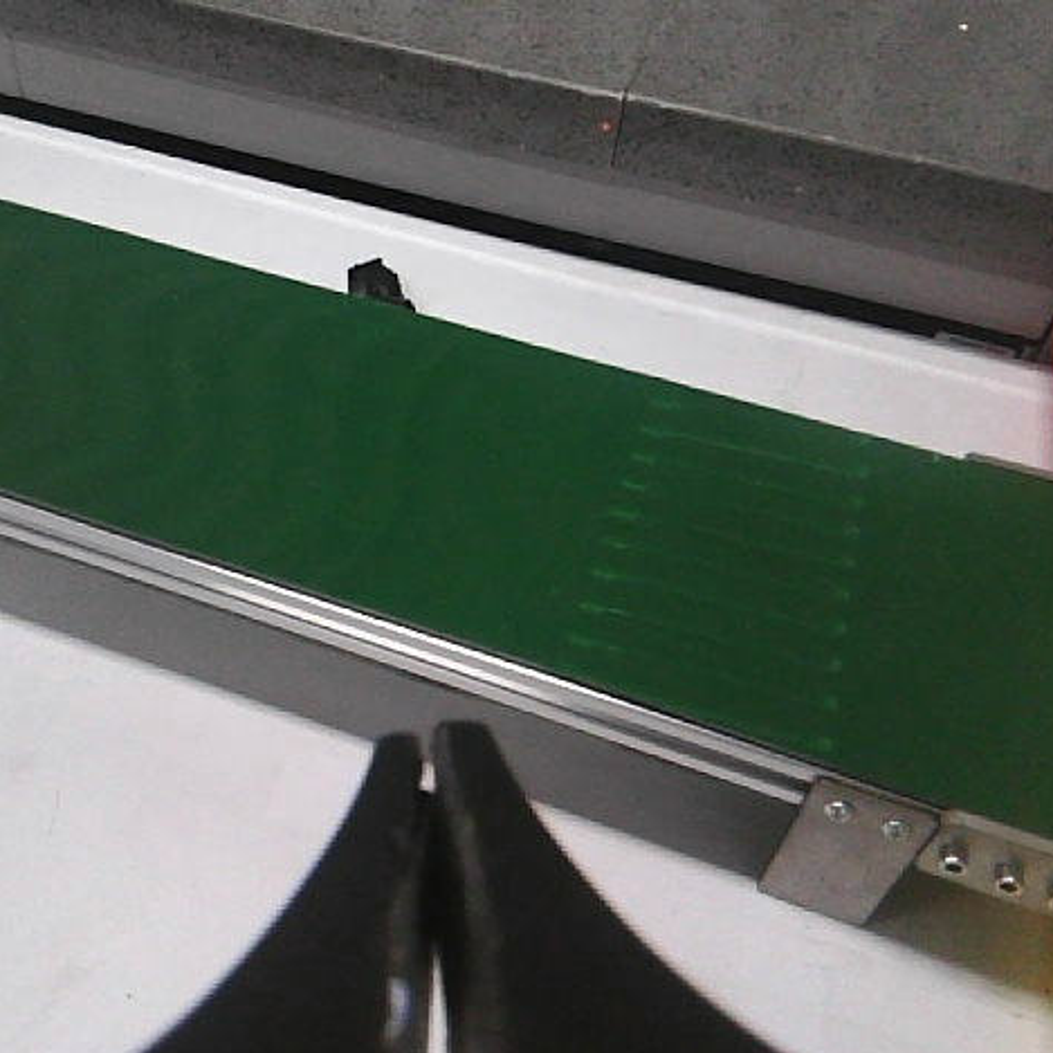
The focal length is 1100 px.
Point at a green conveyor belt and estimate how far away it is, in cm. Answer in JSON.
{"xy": [919, 623], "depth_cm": 34.6}
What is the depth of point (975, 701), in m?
0.33
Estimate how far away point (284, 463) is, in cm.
38.1
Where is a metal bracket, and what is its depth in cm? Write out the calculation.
Location: (849, 843)
Edges: (796, 823), (896, 879)
Apparent size = sqrt((896 - 796)**2 + (879 - 823)**2) = 115 px
Real size ~ 3.4 cm
Distance from the camera = focal length * real size / apparent size = 1100 * 3.4 / 115 = 32.5 cm
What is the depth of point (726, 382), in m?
0.53
